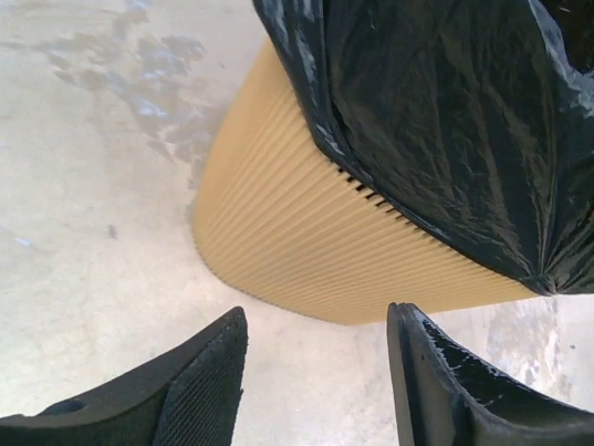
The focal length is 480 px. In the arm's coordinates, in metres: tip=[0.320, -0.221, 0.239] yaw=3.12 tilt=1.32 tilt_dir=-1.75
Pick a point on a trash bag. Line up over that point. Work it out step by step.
Trash bag: at (543, 99)
Spot straight below the gripper: (166, 389)
Error right in the image ≈ 0.037 m
Error up in the image ≈ 0.054 m
Image right, in the arm's axes = (cos(yaw), sin(yaw)) = (cos(3.12), sin(3.12)) = (-1.000, 0.022)
Image up, in the arm's axes = (-sin(yaw), cos(yaw)) = (-0.022, -1.000)
Move = error right · image right + error up · image up = 0.037 · (-1.000, 0.022) + 0.054 · (-0.022, -1.000) = (-0.038, -0.053) m
Target = tip + move = (0.320, -0.221) + (-0.038, -0.053) = (0.282, -0.274) m
Length of the move = √((-0.038)² + (-0.053)²) = 0.065 m
Lined up already (within 0.02 m)? 0.065 ≥ 0.02, so no
